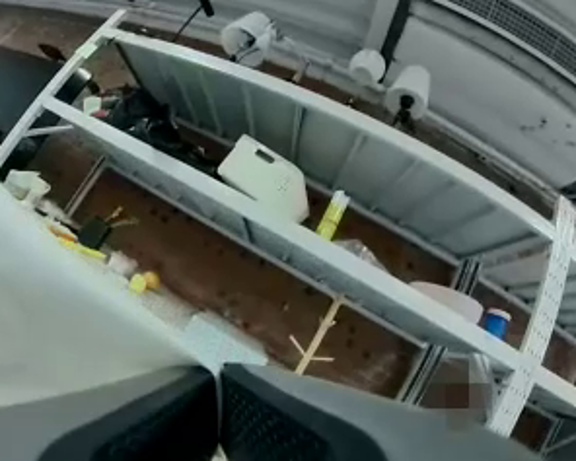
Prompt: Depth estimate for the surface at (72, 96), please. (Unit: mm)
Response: The surface at (72, 96) sits about 1039 mm away.

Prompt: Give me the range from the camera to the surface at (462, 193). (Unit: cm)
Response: I'd say 95.8 cm.

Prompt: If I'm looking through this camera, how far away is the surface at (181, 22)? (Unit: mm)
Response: Its depth is about 1623 mm.

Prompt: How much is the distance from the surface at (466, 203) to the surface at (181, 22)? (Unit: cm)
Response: It comes to 194.9 cm.

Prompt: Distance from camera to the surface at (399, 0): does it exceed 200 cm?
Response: no

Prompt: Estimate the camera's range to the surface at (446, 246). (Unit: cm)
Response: 137.3 cm from the camera.

